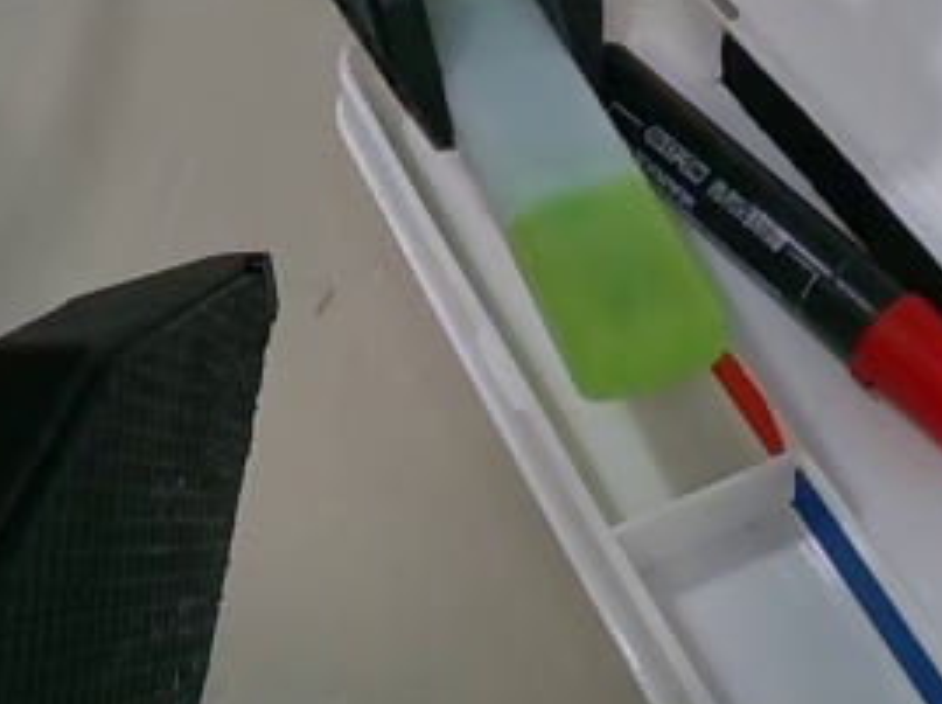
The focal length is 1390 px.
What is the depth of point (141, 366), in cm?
7.8
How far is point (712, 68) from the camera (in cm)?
32.9
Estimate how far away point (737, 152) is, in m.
0.286
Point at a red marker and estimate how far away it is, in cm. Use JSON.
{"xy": [803, 250], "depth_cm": 26.8}
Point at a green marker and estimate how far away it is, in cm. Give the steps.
Location: (551, 204)
Edge pixels: (491, 210), (623, 144)
Apparent span = sqrt((623 - 491)^2 + (210 - 144)^2) = 148 px
Physical span ≈ 2.6 cm
Depth = focal length * physical span / apparent span = 1390 * 2.6 / 148 = 24.4 cm
